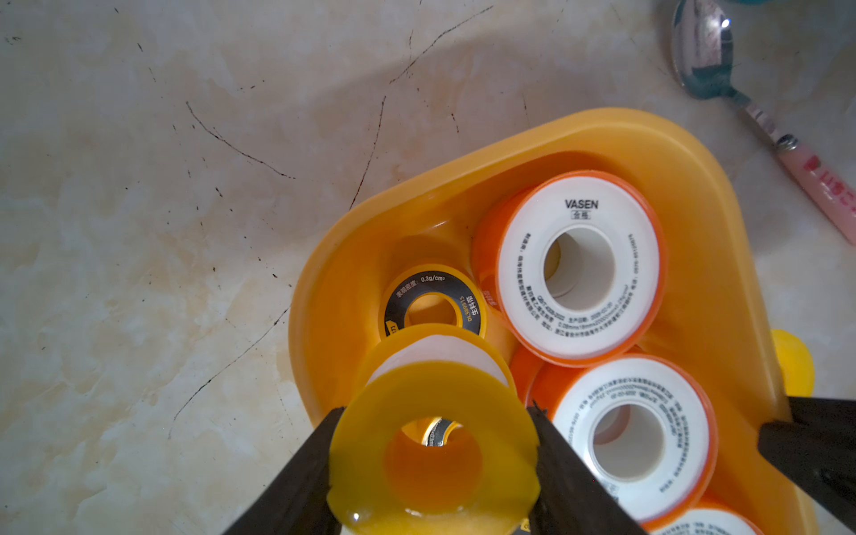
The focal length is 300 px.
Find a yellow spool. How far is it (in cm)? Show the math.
Location: (462, 487)
Opposite edges: (336, 429), (534, 429)
Size in pixels = 534 - 336 = 198 px
True size ~ 4.8 cm
Distance from the camera = focal length * true size / size in pixels = 300 * 4.8 / 198 = 7.3 cm
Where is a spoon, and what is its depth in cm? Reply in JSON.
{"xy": [702, 45], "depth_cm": 15.0}
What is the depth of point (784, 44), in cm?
15.6
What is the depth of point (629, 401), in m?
0.119
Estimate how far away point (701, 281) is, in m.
0.125
